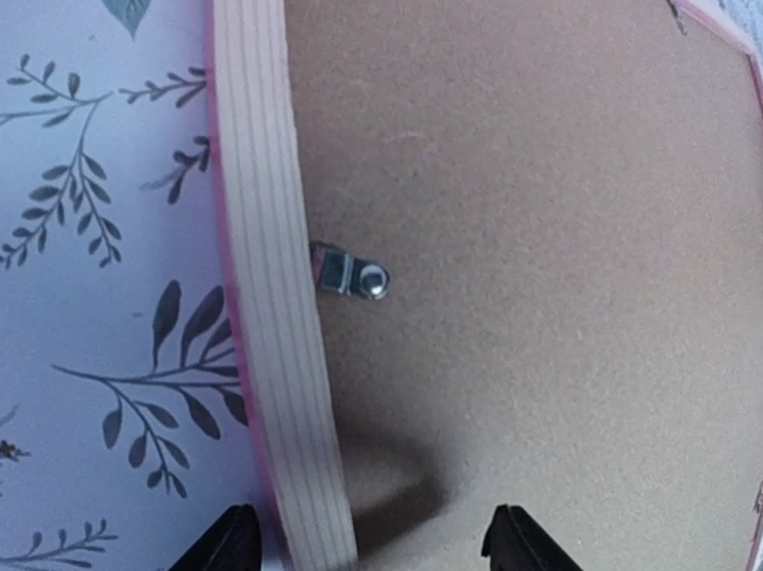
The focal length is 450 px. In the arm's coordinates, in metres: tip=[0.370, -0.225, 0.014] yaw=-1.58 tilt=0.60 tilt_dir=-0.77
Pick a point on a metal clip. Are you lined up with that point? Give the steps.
Metal clip: pixel (341, 273)
Going straight down, the gripper lands at: (357, 509)
Offset right in the image ≈ -0.004 m
Offset up in the image ≈ 0.058 m
Image right, in the arm's axes = (cos(yaw), sin(yaw)) = (cos(-1.58), sin(-1.58)) = (-0.009, -1.000)
Image up, in the arm's axes = (-sin(yaw), cos(yaw)) = (1.000, -0.009)
Move = offset right × image right + offset up × image up = -0.004 × (-0.009, -1.000) + 0.058 × (1.000, -0.009) = (0.058, 0.003) m
New position = tip + move = (0.370, -0.225) + (0.058, 0.003) = (0.428, -0.222) m
Distance to move = √(0.058² + 0.003²) = 0.058 m
Lined up (within 0.02 m)? 0.058 ≥ 0.02, so no
